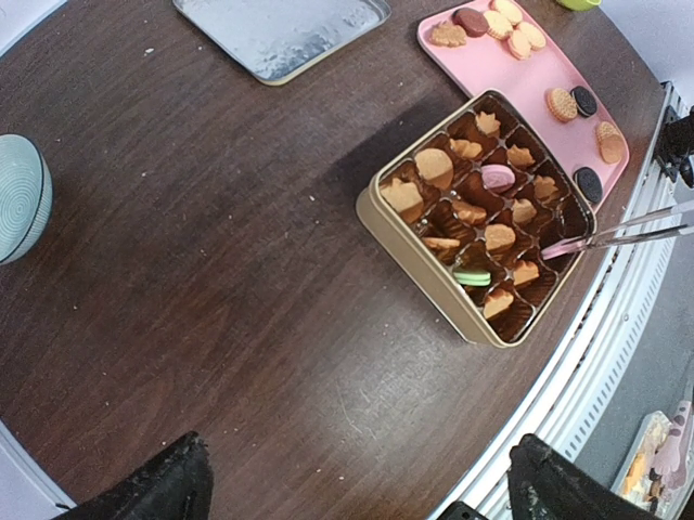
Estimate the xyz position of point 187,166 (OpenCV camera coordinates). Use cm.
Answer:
(-14.7, -9.1, 28.5)

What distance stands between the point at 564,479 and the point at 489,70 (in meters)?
0.438

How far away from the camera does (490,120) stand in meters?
0.321

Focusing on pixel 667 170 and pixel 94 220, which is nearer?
pixel 94 220

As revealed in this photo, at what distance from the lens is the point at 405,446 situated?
303 mm

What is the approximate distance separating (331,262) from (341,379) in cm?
9.9

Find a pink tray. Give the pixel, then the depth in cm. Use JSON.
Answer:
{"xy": [542, 67], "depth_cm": 40.1}

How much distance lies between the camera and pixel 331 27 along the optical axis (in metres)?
0.332

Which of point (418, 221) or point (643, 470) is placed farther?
point (643, 470)

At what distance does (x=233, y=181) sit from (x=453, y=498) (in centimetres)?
36.6

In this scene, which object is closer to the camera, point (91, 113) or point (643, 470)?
point (91, 113)

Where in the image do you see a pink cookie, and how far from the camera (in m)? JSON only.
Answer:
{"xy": [558, 248], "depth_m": 0.299}

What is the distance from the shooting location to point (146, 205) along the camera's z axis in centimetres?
27.3

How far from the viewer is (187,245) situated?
0.915ft

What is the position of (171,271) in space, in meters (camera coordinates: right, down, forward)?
(-0.151, 0.000, 0.274)

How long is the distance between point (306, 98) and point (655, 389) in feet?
1.972

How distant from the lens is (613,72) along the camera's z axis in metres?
0.459

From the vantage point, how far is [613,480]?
36.1 cm

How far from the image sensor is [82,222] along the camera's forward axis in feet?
0.842
